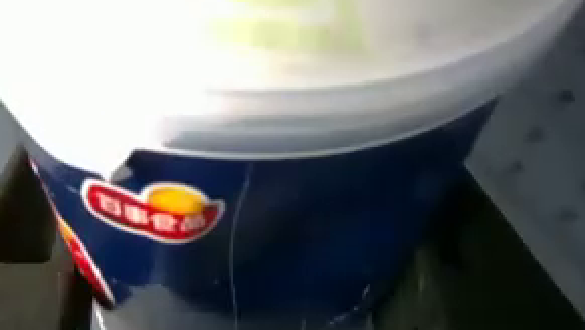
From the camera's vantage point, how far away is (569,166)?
0.25 meters

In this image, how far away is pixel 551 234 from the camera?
0.899ft

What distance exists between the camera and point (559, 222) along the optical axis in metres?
0.27

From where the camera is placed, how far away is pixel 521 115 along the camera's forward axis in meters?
0.26

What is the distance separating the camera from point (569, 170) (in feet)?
0.82
